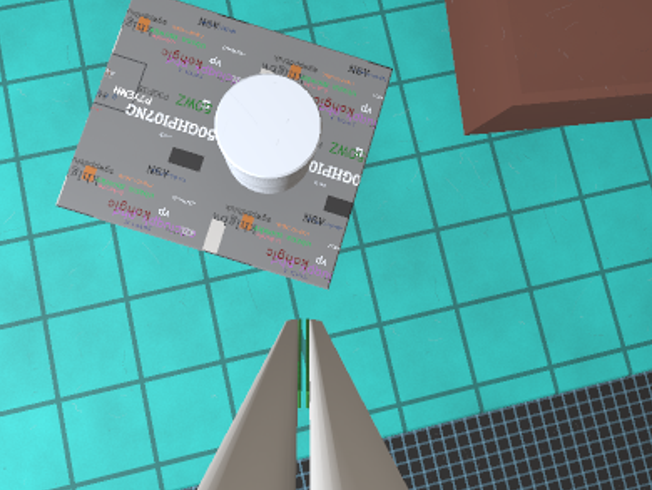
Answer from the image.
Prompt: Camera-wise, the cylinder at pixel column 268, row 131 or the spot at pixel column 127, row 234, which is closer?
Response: the cylinder at pixel column 268, row 131

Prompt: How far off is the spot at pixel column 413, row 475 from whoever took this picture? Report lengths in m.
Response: 0.897 m

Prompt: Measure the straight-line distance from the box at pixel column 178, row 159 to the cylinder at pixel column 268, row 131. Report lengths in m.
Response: 0.052 m

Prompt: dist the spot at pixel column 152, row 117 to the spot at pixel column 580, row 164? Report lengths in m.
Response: 0.218 m

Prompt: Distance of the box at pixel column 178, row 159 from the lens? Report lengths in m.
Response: 0.165 m

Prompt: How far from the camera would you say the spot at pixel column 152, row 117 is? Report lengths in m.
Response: 0.164 m

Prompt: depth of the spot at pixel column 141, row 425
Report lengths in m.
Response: 0.198 m

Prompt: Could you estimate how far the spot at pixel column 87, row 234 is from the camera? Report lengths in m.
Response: 0.196 m

